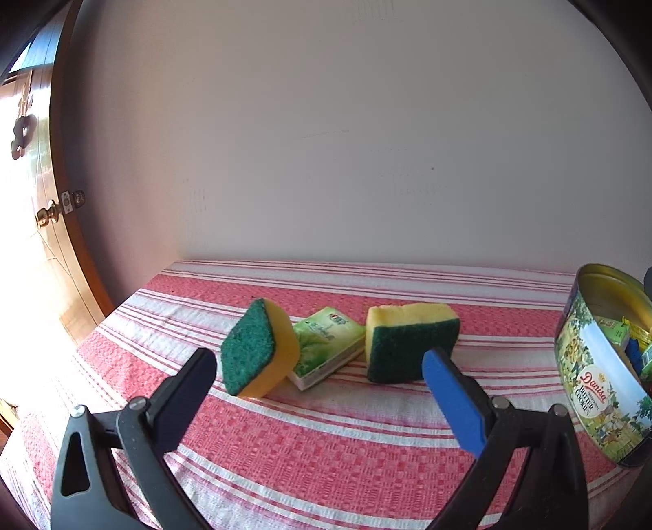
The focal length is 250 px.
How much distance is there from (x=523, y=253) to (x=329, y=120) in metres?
0.350

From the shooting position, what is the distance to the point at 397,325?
160mm

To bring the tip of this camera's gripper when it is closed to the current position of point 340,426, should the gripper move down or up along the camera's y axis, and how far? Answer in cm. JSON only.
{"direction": "down", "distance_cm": 6.9}

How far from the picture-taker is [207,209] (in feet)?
1.320

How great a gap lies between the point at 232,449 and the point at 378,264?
297 millimetres

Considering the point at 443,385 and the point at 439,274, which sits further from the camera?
the point at 439,274

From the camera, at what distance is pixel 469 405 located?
0.212ft

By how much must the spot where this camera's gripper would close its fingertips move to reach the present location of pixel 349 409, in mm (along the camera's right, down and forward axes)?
(22, 61, 34)

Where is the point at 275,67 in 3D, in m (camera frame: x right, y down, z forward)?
(-0.062, -0.300, 0.257)

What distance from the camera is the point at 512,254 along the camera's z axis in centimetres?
29.9

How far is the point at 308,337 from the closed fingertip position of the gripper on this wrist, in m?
0.070

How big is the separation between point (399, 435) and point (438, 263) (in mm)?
271

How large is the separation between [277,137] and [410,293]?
0.279m

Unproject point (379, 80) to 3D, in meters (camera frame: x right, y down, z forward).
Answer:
(0.078, -0.254, 0.240)

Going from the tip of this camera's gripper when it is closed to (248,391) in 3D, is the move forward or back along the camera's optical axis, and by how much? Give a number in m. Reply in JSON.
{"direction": "forward", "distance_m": 0.030}

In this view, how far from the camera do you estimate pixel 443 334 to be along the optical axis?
0.158 meters

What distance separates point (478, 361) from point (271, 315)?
7.19 inches

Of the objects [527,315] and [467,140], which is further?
[467,140]

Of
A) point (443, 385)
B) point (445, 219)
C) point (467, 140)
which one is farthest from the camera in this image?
point (445, 219)

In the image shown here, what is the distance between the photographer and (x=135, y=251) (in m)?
0.514

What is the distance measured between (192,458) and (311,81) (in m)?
0.425

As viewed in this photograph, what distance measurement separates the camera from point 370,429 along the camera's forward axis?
0.484 ft

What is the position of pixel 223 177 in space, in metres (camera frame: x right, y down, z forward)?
(-0.157, -0.165, 0.365)

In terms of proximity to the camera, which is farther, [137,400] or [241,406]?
[241,406]

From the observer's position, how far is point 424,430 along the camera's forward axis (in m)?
0.139

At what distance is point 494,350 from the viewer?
187mm

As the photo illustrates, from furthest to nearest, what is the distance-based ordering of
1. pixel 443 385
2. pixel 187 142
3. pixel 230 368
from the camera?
pixel 187 142
pixel 230 368
pixel 443 385
